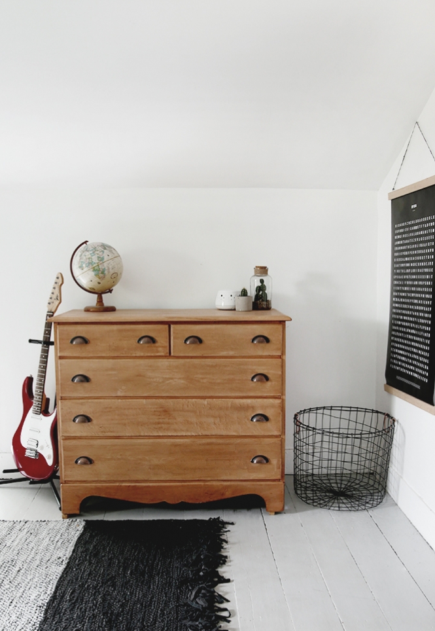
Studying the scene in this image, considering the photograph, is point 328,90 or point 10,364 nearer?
point 328,90

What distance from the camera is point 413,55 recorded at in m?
2.14

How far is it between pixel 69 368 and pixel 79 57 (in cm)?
134

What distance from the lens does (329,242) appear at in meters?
2.96

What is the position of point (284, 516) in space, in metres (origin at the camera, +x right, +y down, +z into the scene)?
(0.33, 0.98, 2.51)

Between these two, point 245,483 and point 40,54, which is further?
point 245,483

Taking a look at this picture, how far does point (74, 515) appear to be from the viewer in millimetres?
2514

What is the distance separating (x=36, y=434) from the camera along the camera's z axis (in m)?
2.66

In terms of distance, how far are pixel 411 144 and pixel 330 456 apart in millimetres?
1744

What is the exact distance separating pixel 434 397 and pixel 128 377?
138 cm

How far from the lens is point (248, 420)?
2476 mm

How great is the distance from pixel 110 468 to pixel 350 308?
1.59 meters

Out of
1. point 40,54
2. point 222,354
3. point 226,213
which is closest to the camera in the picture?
point 40,54

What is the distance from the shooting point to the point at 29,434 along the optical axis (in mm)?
2671

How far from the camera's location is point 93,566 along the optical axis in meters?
2.05

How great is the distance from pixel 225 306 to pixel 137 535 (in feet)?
3.89

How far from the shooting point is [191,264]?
9.61 ft

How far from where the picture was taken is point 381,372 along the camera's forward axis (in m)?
2.94

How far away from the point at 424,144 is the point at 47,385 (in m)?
2.32

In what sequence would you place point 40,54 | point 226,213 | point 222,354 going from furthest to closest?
point 226,213 > point 222,354 > point 40,54

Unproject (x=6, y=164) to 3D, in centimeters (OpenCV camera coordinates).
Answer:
(-110, -79, 271)

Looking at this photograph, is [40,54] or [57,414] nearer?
[40,54]

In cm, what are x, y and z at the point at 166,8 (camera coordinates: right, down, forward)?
(-18, -111, 190)
